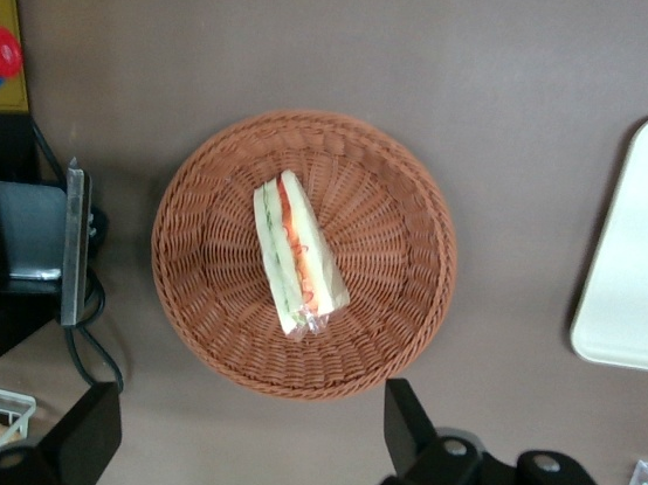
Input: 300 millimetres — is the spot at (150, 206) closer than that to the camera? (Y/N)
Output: N
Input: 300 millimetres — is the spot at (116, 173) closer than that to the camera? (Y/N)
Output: N
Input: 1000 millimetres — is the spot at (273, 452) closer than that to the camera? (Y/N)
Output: Y
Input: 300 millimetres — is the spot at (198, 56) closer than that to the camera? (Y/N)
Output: N
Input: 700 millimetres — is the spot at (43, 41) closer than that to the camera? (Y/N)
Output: Y
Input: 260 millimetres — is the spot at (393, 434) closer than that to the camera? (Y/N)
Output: Y
